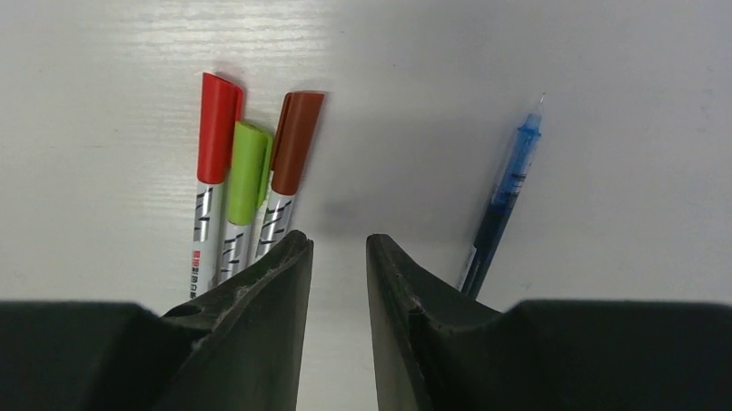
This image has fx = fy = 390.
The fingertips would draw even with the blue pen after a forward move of 1.2 centimeters.
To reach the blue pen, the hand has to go right.
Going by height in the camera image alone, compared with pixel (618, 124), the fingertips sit lower.
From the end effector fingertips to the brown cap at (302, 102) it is 5.3 centimeters.
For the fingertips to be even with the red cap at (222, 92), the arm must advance 3.8 centimeters.
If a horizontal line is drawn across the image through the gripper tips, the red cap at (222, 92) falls above it.
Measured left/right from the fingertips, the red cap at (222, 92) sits 4.2 centimeters left.
